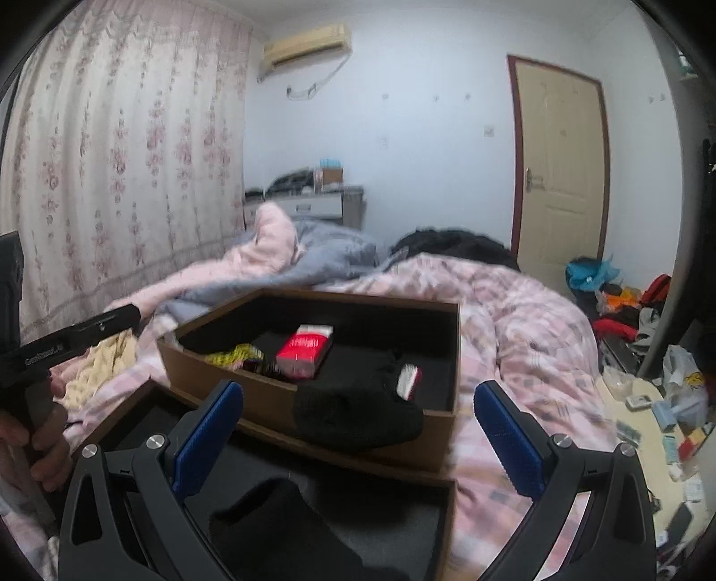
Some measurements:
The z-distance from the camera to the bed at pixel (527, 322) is 17 inches.
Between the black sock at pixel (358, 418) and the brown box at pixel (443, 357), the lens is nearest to the black sock.
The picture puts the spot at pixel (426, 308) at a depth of 14 inches.
